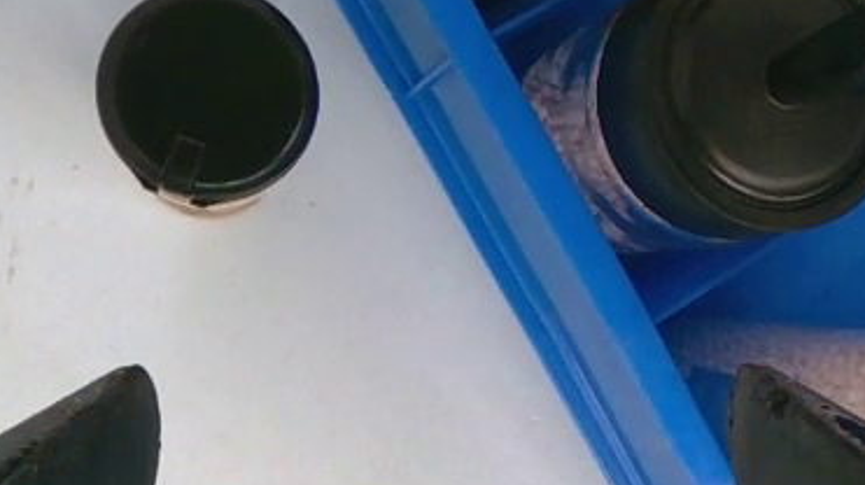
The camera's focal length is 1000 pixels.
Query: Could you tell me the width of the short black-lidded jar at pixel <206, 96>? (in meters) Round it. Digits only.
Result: 0.04
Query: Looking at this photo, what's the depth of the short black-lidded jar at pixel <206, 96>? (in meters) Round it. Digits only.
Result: 0.19
